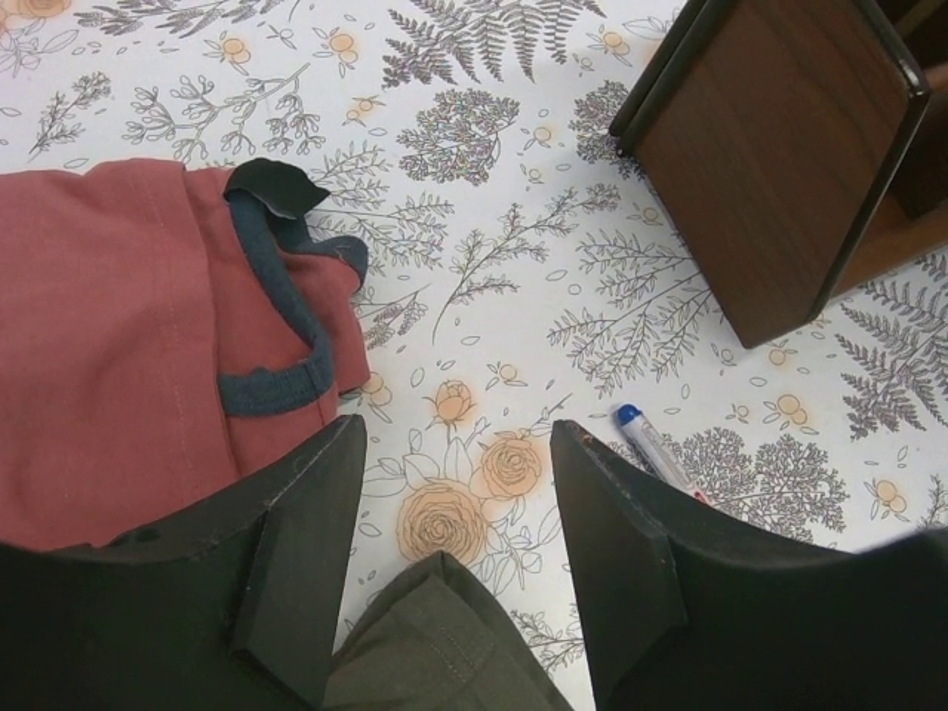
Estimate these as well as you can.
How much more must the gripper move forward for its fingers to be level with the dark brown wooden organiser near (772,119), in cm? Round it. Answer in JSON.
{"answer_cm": 13}
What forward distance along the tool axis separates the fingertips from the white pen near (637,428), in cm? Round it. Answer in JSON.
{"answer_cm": 6}
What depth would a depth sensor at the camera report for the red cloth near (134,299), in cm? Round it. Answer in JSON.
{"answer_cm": 23}
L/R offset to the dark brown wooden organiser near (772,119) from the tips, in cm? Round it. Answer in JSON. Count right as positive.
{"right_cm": 12}
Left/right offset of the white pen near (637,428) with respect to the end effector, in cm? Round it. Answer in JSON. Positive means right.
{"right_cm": 8}
